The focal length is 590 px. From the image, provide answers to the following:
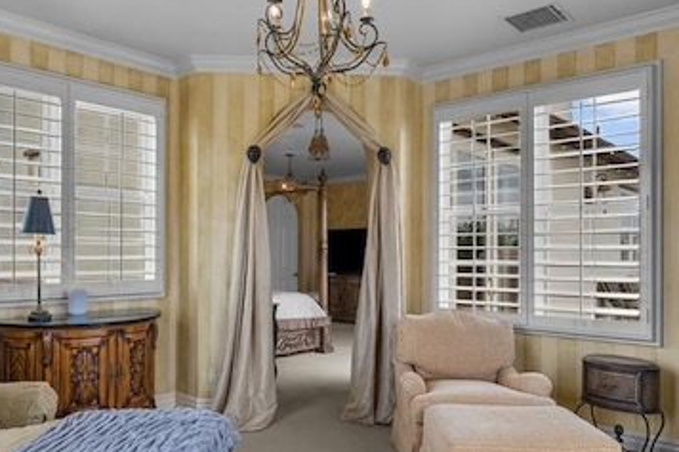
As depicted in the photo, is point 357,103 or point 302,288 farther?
point 302,288

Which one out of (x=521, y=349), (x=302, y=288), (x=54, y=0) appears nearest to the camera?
(x=54, y=0)

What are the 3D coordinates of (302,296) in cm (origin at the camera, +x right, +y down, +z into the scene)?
(-52, 97, 801)

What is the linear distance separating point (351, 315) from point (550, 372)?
23.0ft

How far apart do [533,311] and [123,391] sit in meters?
3.01

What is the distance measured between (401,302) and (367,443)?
113cm

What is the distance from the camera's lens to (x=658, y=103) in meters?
4.02

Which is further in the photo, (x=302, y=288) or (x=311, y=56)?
(x=302, y=288)

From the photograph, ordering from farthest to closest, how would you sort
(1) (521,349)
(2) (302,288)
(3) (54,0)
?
1. (2) (302,288)
2. (1) (521,349)
3. (3) (54,0)

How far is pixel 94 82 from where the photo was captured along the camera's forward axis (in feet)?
14.8

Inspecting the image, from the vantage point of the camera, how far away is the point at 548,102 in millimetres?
4465

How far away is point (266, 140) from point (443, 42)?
1.56 m

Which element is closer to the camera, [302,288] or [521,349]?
[521,349]

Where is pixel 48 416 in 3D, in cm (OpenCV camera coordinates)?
(-148, 97, 290)

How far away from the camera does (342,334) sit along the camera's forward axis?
9871mm

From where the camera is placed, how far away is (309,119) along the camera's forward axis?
7005 millimetres

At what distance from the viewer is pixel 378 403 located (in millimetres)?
4666

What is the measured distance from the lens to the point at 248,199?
15.4ft

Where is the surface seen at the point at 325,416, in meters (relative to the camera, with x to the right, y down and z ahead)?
(-0.13, 1.58, 4.85)

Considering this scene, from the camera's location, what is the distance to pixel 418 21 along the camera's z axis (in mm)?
4149

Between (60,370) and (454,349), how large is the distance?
259 centimetres

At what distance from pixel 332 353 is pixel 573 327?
4.13 m

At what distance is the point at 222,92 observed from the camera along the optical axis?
4815 millimetres
